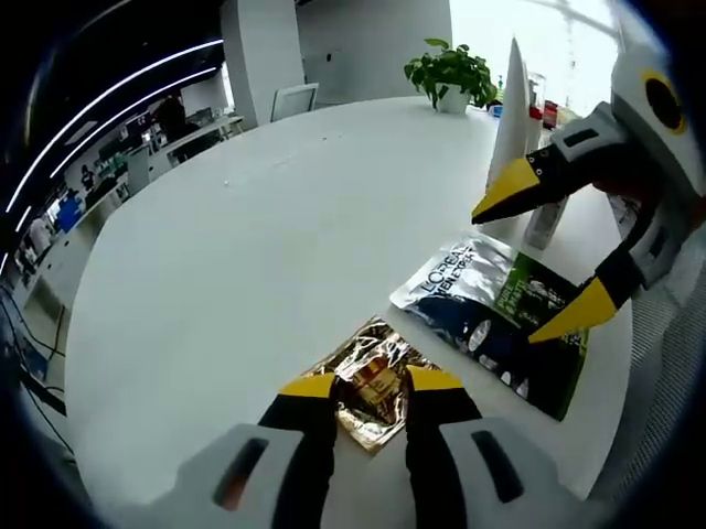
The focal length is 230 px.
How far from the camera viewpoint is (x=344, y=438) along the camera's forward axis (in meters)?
0.101

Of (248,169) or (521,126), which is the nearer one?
(521,126)

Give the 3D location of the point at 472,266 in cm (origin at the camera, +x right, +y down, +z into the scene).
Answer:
(9.4, 0.2, 17.4)

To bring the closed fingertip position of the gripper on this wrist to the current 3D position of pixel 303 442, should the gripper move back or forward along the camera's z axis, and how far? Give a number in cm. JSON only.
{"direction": "back", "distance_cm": 7.2}

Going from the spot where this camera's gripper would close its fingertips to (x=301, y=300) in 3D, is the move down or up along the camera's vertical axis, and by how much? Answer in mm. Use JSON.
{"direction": "up", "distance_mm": 22}

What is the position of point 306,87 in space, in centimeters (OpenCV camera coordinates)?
(-27.8, -94.5, 96.7)

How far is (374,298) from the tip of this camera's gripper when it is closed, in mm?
52

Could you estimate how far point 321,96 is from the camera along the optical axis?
279.6cm

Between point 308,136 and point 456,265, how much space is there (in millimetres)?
522

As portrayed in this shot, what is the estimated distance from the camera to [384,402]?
0.374 ft

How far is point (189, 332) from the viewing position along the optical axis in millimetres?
152

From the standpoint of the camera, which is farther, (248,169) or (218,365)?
(248,169)

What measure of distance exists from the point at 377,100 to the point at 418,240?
1.213 meters

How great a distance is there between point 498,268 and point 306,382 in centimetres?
16.8

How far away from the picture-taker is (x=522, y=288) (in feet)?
0.495

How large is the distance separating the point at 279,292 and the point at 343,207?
0.409 feet

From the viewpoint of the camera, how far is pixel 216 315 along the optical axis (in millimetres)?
164

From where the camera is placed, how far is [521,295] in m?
0.146

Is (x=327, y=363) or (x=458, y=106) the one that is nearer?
(x=327, y=363)

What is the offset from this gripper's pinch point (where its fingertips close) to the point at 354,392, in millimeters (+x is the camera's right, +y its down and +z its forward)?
(1, 24, -5)

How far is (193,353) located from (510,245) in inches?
11.66

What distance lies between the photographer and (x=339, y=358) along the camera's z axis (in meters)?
0.136

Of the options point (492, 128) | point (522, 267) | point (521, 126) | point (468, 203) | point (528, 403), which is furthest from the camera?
point (492, 128)

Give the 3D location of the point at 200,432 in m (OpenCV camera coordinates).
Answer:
(-0.105, 0.113, 0.096)

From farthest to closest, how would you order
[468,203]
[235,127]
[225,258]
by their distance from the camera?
[235,127]
[468,203]
[225,258]

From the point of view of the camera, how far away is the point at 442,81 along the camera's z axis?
624 mm

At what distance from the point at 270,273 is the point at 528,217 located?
29.1cm
